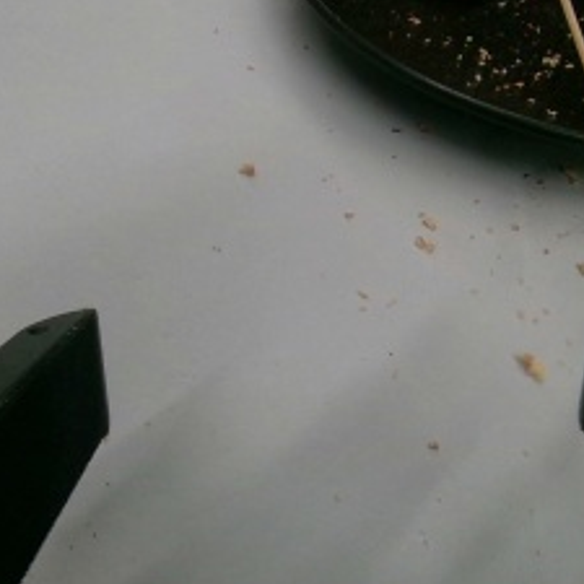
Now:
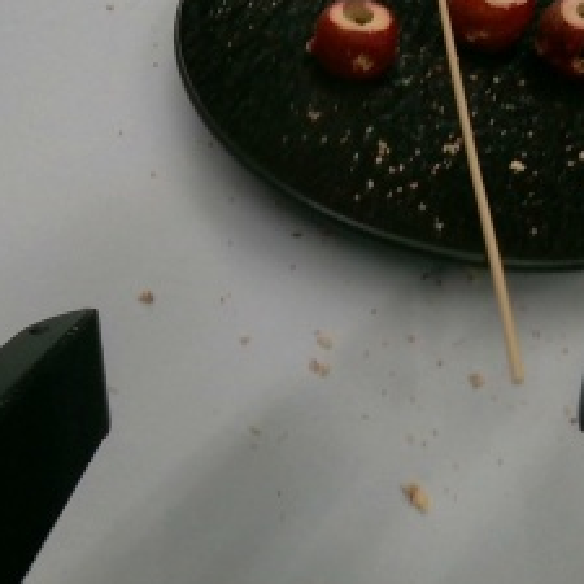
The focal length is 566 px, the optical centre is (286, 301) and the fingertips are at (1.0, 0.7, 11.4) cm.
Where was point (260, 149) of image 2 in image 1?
[370, 35]
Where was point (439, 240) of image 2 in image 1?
[555, 122]
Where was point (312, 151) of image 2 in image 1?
[419, 47]
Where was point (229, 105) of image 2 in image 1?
out of view
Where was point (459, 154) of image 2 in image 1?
[560, 66]
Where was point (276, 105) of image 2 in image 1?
[378, 7]
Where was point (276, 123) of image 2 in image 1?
[381, 20]
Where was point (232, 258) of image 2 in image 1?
[333, 144]
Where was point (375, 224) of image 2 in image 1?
[489, 102]
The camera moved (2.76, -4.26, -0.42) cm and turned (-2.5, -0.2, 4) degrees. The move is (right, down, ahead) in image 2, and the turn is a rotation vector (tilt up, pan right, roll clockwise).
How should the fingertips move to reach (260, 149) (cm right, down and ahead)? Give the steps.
Same point in image 1: (370, 35)
Lens distortion: small
Corrected for the turn = (370, 35) rotated by (2.5, 0.2, -4) degrees = (354, -1)
Disparity in y = -1 - 149 = -150 px
Pixels from centre = -1 - 301 = -302 px
Depth = (focal length * move down - pixels from centre * move ahead) / disparity = (566 * (-4.26) - (-302) * (-0.42)) / (-150) = (-2411.16 - 126.84) / (-150) = -2538 / (-150) = 16.9 cm
Right of the camera = (x - centre x) * depth / focal length = (260 - 286) * 16.9 / 566 = -0.8 cm
Down from the camera = (y - centre y) * depth / focal length = (149 - 301) * 16.9 / 566 = -4.5 cm
Offset = (right, down, depth) - fingertips = (-0.8, -4.5, 16.9) - (1.0, 0.7, 11.4) = (-1.8, -5.2, 5.5) cm
If I closed now, would that point be between the fingertips? no
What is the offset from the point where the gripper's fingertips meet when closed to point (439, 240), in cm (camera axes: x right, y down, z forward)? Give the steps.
Same point in image 1: (555, 122)
Lens distortion: small
Corrected for the turn = (555, 122) rotated by (2.5, 0.2, -4) degrees = (547, 75)
Disparity in y = 75 - 240 = -165 px
Pixels from centre = 75 - 301 = -226 px
Depth = (focal length * move down - pixels from centre * move ahead) / disparity = (566 * (-4.26) - (-226) * (-0.42)) / (-165) = (-2411.16 - 94.92) / (-165) = -2506.08 / (-165) = 15.2 cm
Right of the camera = (x - centre x) * depth / focal length = (439 - 286) * 15.2 / 566 = 4.1 cm
Down from the camera = (y - centre y) * depth / focal length = (240 - 301) * 15.2 / 566 = -1.6 cm
Offset = (right, down, depth) - fingertips = (4.1, -1.6, 15.2) - (1.0, 0.7, 11.4) = (3.1, -2.3, 3.8) cm
If I closed now, would that point be between the fingertips? no
